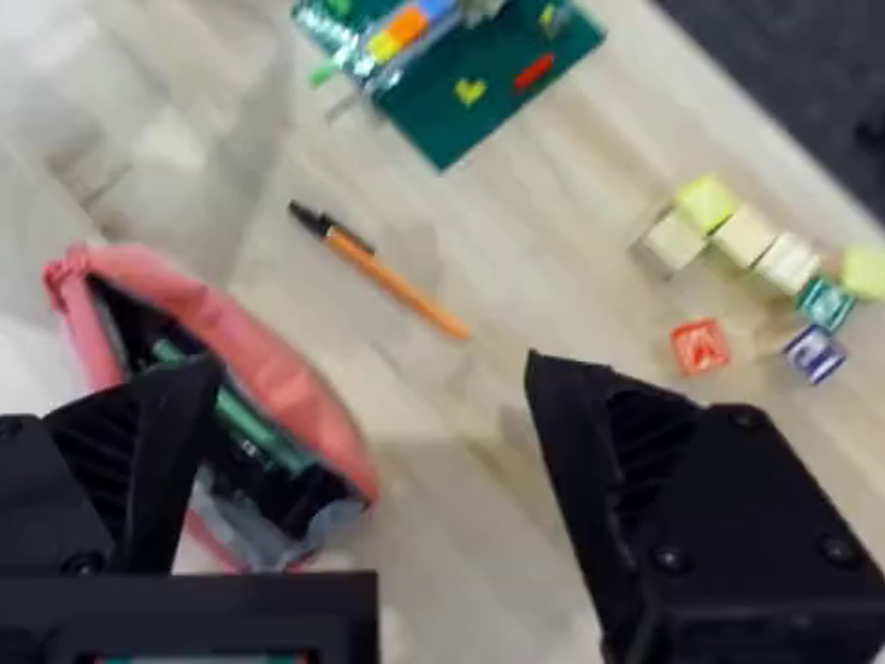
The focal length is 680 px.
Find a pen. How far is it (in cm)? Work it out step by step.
Pixel: (345, 242)
Edges: (291, 201), (467, 336)
Size in pixels = √((467 − 291)² + (336 − 201)²) = 222 px
True size ≈ 14.7 cm
Distance = focal length × true size / size in pixels = 680 × 14.7 / 222 = 45.0 cm
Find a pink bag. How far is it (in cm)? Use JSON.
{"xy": [131, 307], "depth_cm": 38.9}
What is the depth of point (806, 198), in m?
0.461
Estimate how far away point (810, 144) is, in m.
1.358
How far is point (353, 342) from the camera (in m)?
0.442
